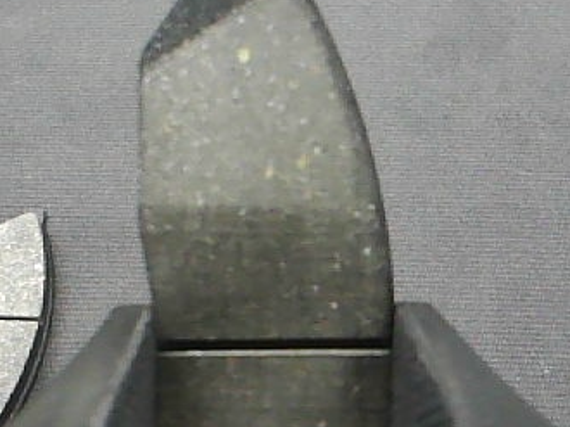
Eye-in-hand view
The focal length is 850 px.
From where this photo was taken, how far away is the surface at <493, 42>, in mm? approx. 437 mm
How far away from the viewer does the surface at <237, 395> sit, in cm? approx. 12.0 cm
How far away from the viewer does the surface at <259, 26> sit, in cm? approx. 11.4 cm
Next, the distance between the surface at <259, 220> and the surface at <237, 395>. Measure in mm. approx. 24 mm
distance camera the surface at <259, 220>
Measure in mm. approx. 117 mm
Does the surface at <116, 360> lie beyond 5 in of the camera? no
